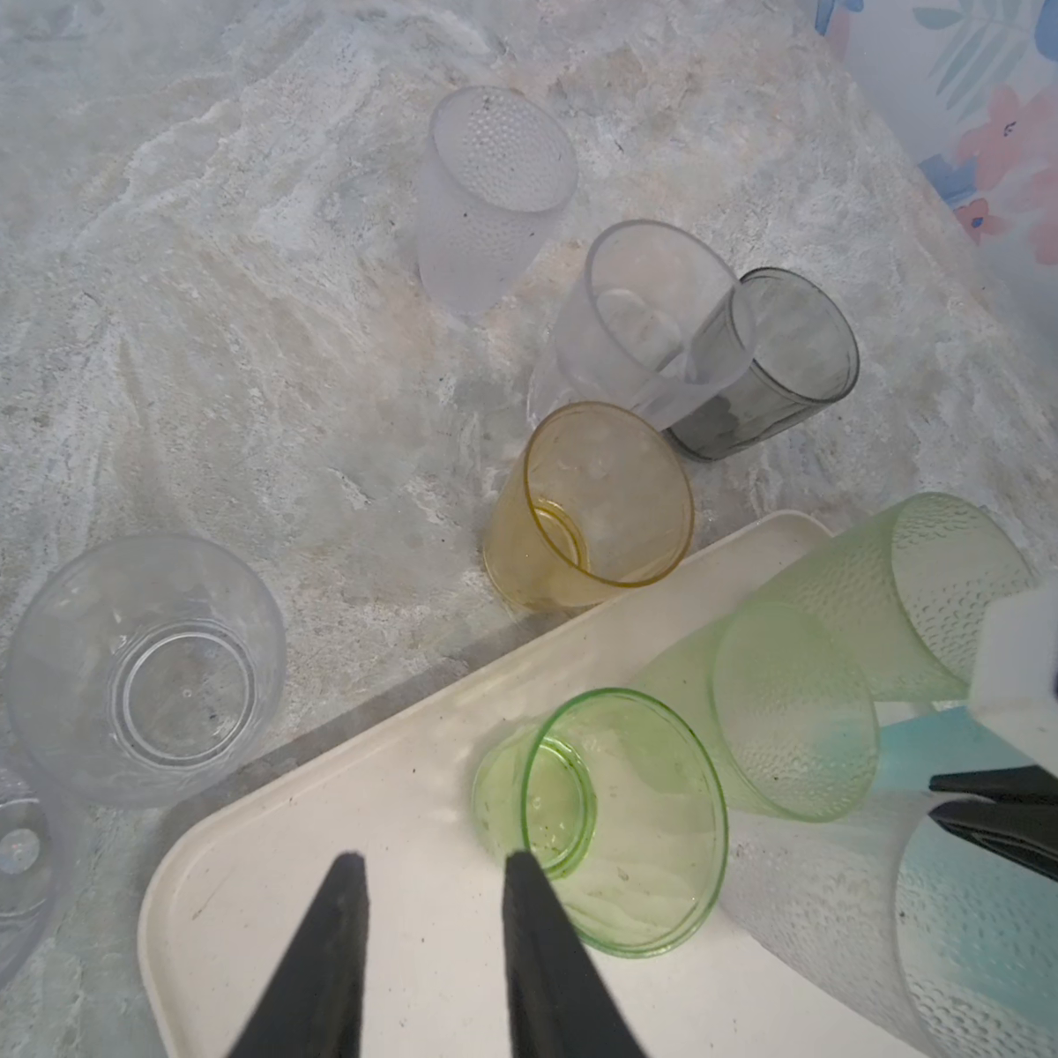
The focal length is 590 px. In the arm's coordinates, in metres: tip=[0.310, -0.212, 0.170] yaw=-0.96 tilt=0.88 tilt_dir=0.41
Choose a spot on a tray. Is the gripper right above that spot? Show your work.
Tray: at (376, 799)
Going straight down, the gripper lands at: (343, 836)
Gap right in the image: about 0.013 m
Gap up in the image: about 0.013 m
Image right, in the arm's axes = (cos(yaw), sin(yaw)) = (cos(-0.96), sin(-0.96)) = (0.574, -0.819)
Image up, in the arm's axes = (-sin(yaw), cos(yaw)) = (0.819, 0.574)
Move = gap right * image right + gap up * image up = 0.013 * (0.574, -0.819) + 0.013 * (0.819, 0.574) = (0.018, -0.003) m
New position = tip + move = (0.310, -0.212) + (0.018, -0.003) = (0.328, -0.215) m
Length of the move = sqrt(0.018^2 + (-0.003)^2) = 0.018 m
Lined up (within 0.02 m)? 0.018 < 0.02, so yes
